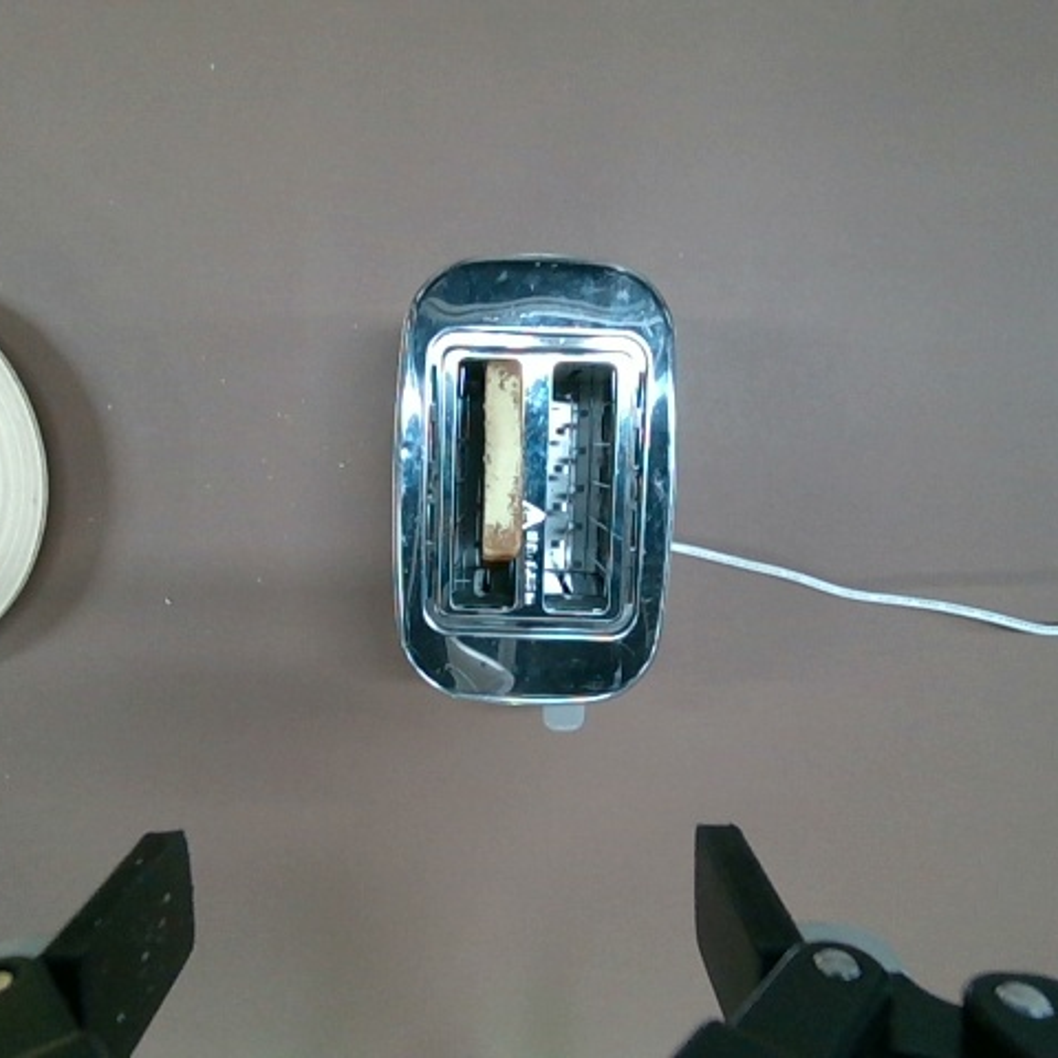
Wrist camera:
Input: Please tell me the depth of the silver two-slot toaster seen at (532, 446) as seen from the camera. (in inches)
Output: The silver two-slot toaster seen at (532, 446) sits about 18.6 in away.
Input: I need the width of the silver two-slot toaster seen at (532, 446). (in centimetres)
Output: Roughly 15.4 cm.
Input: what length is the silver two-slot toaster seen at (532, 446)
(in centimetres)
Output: 24.7 cm.
